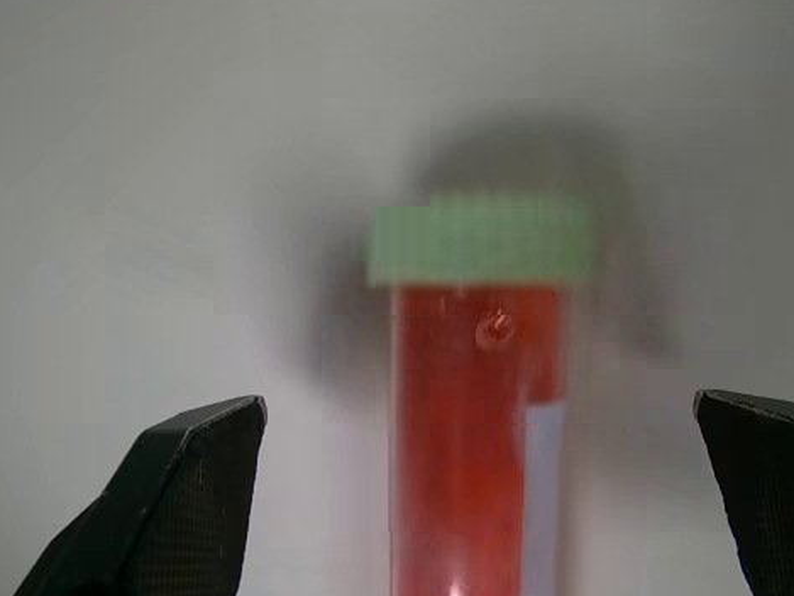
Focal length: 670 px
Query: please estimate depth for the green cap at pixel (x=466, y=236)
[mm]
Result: 98 mm.
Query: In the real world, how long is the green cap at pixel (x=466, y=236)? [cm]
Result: 3 cm.
